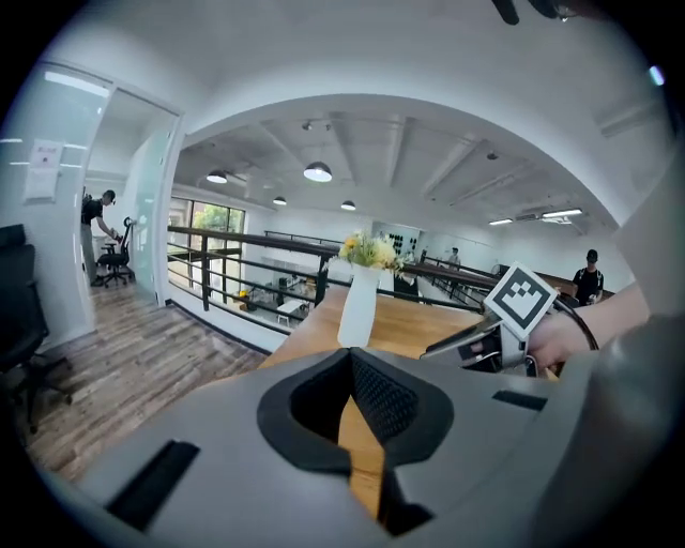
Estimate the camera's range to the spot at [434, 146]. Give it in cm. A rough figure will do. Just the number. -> 303
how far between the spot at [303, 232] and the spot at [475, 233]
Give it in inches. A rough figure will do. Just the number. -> 322
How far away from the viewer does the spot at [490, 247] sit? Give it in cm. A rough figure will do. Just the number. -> 608
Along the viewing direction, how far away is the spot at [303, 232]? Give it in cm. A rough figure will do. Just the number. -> 748
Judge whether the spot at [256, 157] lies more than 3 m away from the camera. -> yes
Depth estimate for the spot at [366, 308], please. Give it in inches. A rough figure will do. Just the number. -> 18
